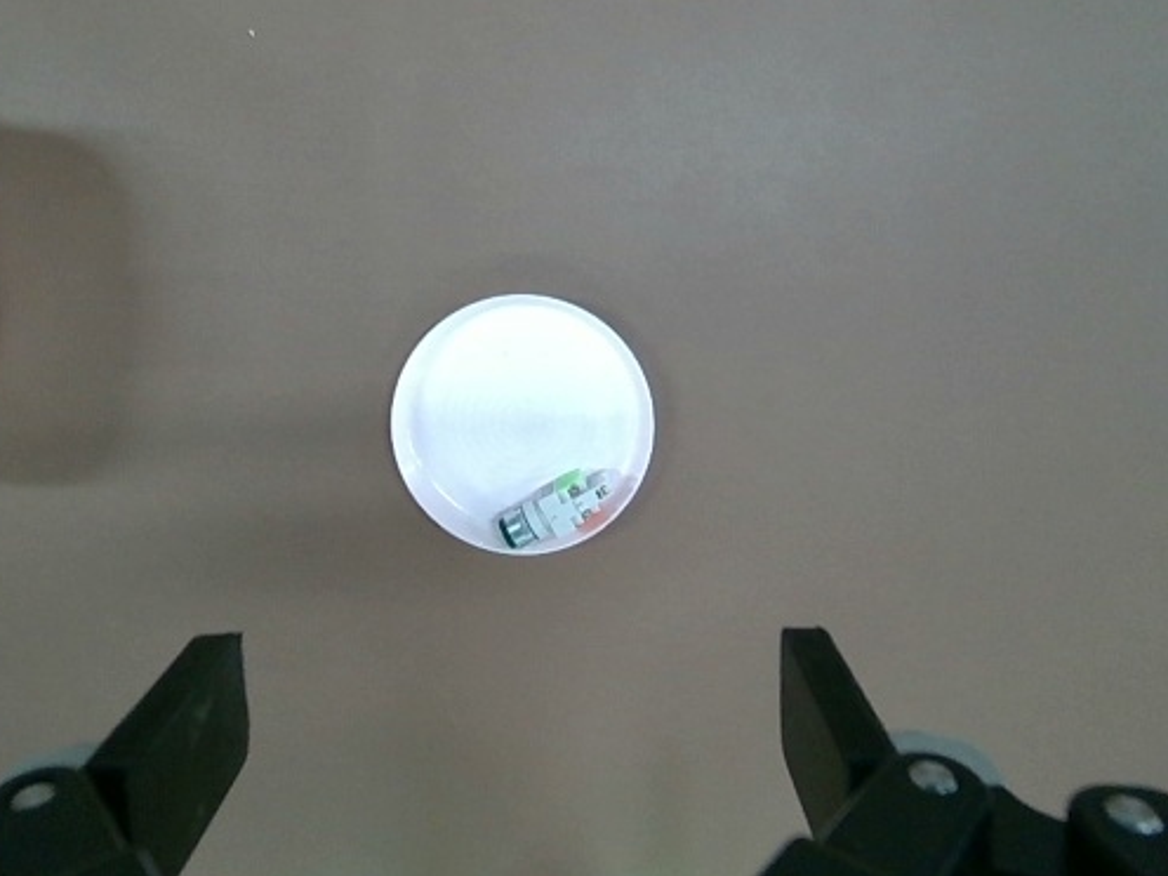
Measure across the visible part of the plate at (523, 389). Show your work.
Real size ≈ 18.5 cm
Opposite edges: (392, 425), (653, 425)
Size in pixels = 653 - 392 = 261 px
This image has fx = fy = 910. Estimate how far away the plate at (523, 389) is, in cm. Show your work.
Distance = focal length · real size / size in pixels = 910 · 18.5 / 261 = 64.5 cm
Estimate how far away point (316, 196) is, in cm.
64.9
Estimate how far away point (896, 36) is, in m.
0.634
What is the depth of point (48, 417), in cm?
66.3
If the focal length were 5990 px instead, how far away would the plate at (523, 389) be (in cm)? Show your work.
Distance = focal length · real size / size in pixels = 5990 · 18.5 / 261 = 424.6 cm
